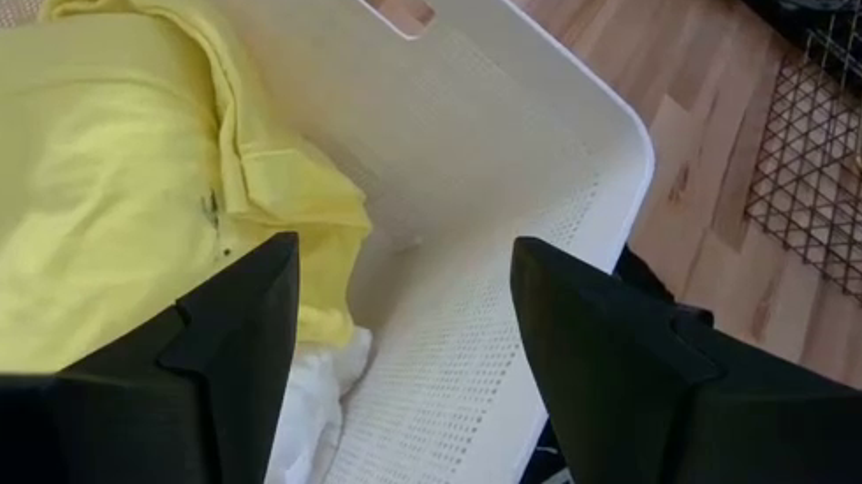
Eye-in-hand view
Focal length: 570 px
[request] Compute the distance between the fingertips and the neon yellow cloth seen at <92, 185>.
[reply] 16.3 cm
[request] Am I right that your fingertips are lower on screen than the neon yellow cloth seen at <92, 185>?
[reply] yes
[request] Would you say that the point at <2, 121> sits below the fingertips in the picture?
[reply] no
